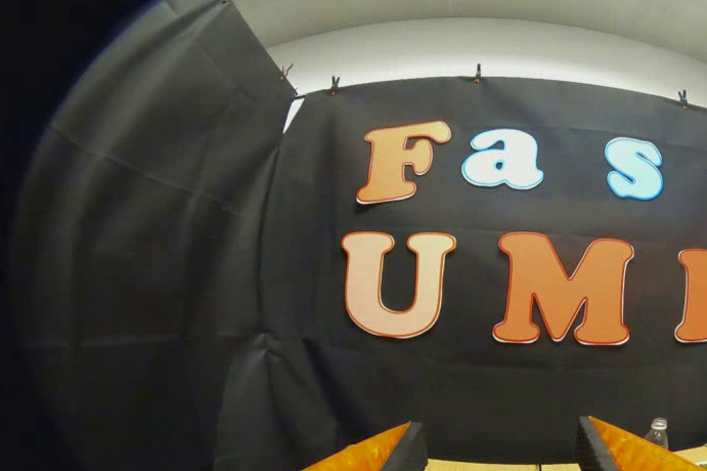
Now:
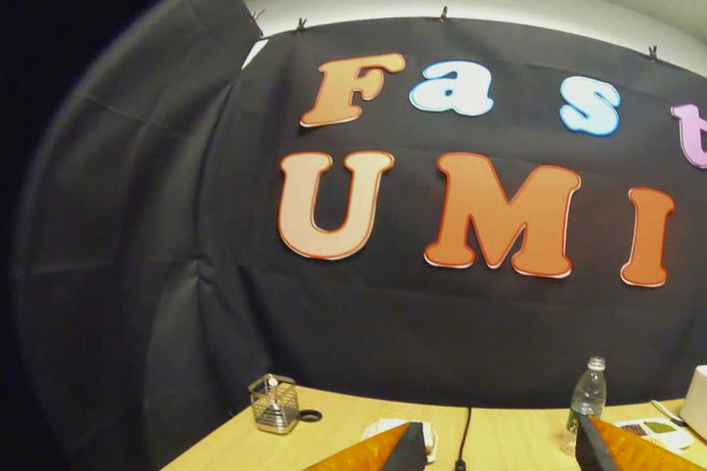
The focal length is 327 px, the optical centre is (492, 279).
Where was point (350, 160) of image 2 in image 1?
[412, 241]
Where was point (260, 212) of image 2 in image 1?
[323, 286]
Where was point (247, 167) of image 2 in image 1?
[304, 240]
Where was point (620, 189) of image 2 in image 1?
[670, 253]
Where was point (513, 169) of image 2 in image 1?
[570, 245]
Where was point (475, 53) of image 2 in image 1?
[517, 119]
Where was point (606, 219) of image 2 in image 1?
[659, 284]
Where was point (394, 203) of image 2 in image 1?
[459, 284]
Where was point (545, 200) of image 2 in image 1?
[603, 273]
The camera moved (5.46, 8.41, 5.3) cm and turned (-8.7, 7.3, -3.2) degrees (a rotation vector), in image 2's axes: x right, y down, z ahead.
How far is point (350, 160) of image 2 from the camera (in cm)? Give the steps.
In image 1: (412, 241)
Lens distortion: too large to triangulate
Depth ≈ 73.3 cm
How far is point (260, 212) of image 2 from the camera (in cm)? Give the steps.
In image 1: (323, 286)
Lens distortion: too large to triangulate
Depth ≈ 72.6 cm
